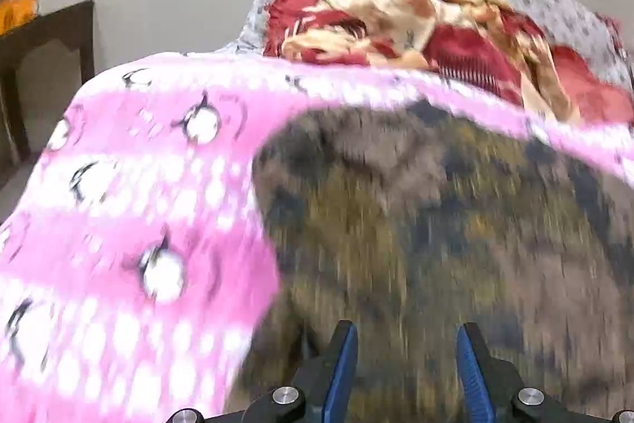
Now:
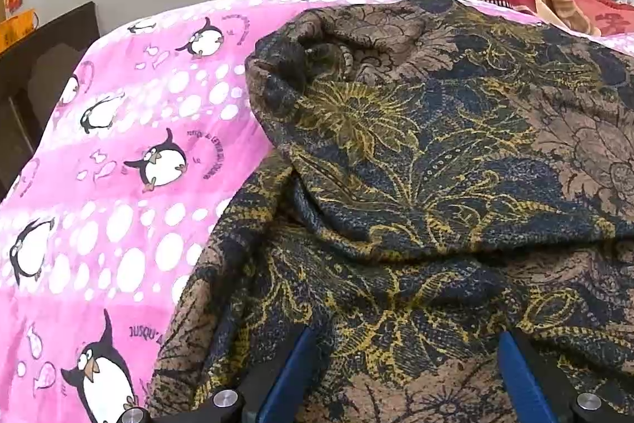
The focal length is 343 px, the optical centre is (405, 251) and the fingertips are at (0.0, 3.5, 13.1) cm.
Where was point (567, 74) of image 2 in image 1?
[543, 201]
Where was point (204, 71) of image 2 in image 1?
[199, 162]
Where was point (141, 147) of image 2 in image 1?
[139, 241]
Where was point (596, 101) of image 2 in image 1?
[566, 236]
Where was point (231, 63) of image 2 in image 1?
[227, 160]
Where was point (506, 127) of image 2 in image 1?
[484, 277]
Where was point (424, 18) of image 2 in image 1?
[418, 131]
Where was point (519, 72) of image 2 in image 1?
[500, 204]
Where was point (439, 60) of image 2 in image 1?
[429, 189]
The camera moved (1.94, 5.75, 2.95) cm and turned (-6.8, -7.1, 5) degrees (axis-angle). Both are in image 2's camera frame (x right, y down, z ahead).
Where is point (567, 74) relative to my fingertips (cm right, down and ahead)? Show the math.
In image 1: (543, 201)
Lens distortion: too large to triangulate
Depth ≈ 22.8 cm
Right of the camera ≈ 13.1 cm
Down from the camera ≈ -14.4 cm
From the fingertips = (right, down, depth) - fingertips = (13.1, -14.4, 22.8) - (0.0, 3.5, 13.1) = (13.1, -17.9, 9.7) cm
Would the fingertips close on that exact spot? no
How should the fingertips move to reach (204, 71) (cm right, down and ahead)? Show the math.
In image 1: (199, 162)
Lens distortion: too large to triangulate
Depth ≈ 21.0 cm
Right of the camera ≈ -16.0 cm
Down from the camera ≈ -14.3 cm
From the fingertips = (right, down, depth) - fingertips = (-16.0, -14.3, 21.0) - (0.0, 3.5, 13.1) = (-16.0, -17.8, 7.9) cm
Would the fingertips close on that exact spot? no
